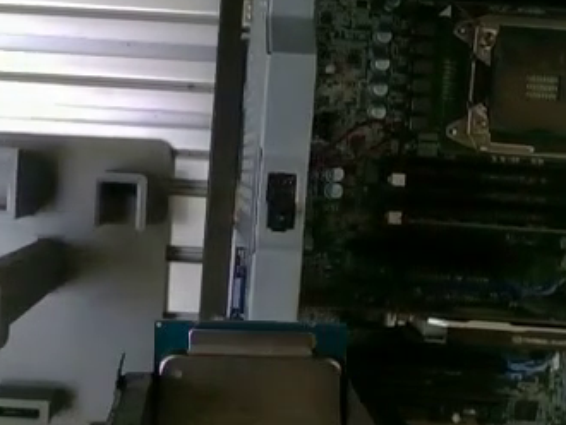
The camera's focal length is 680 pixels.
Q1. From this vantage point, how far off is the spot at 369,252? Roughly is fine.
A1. approx. 388 mm

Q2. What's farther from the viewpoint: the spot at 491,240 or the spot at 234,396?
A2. the spot at 491,240

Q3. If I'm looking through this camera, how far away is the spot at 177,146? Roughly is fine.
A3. approx. 395 mm

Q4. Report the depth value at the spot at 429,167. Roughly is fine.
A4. approx. 386 mm

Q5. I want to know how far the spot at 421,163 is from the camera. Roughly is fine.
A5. approx. 385 mm

